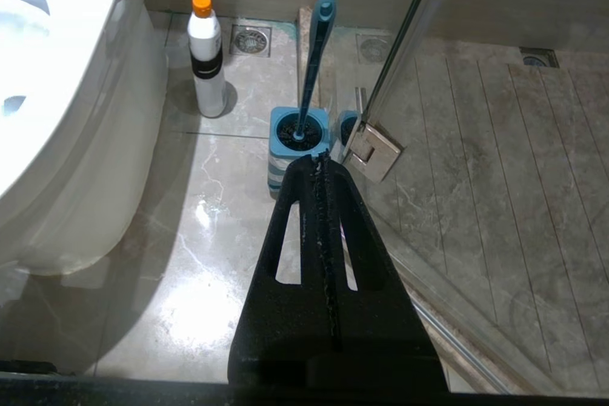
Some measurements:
<question>How far from the camera would you say the square floor drain near (249, 38) is? (Unit: mm) Format: JSON</question>
<answer>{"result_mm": 941}</answer>
<question>The cleaner near (204, 31) and the toilet bowl: which is further from the camera? Format: JSON</question>
<answer>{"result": "cleaner"}</answer>
<question>Not the length, the width: how wide is the square floor drain near (249, 38)? (Unit: mm) Format: JSON</question>
<answer>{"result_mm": 95}</answer>
